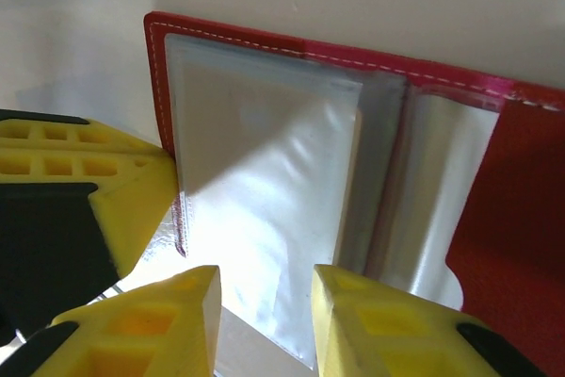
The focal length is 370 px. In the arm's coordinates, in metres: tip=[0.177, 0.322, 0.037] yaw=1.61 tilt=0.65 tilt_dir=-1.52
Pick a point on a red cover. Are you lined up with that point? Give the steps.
Red cover: at (503, 256)
Spot straight below the gripper: (294, 256)
Offset right in the image ≈ 0.045 m
Offset up in the image ≈ 0.019 m
Image right, in the arm's axes = (cos(yaw), sin(yaw)) = (cos(1.61), sin(1.61)) = (-0.039, 0.999)
Image up, in the arm's axes = (-sin(yaw), cos(yaw)) = (-0.999, -0.039)
Move = offset right · image right + offset up · image up = 0.045 · (-0.039, 0.999) + 0.019 · (-0.999, -0.039) = (-0.021, 0.044) m
Target = tip + move = (0.177, 0.322) + (-0.021, 0.044) = (0.156, 0.366) m
Distance to move = √((-0.021)² + 0.044²) = 0.049 m
Lined up (within 0.02 m)? 0.049 ≥ 0.02, so no
